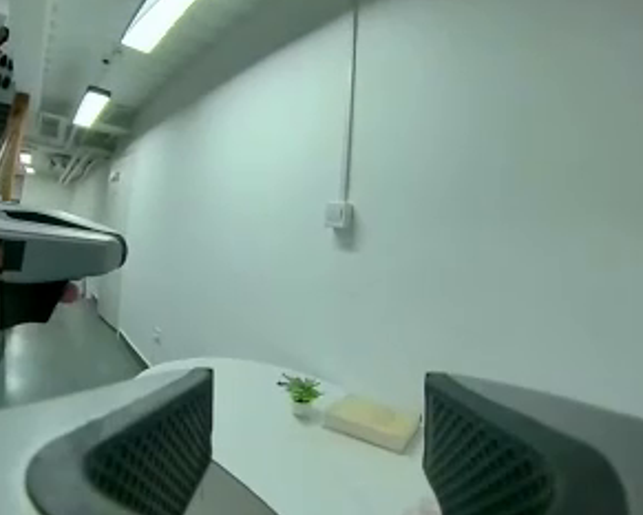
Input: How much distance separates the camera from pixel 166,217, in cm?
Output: 229.7cm
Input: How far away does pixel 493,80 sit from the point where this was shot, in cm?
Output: 78.3cm
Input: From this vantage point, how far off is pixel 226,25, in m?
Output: 1.795m
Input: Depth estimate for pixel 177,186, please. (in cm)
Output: 217.9cm
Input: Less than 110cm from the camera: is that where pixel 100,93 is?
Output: no
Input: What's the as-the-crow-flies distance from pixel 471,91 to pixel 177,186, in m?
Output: 1.976m
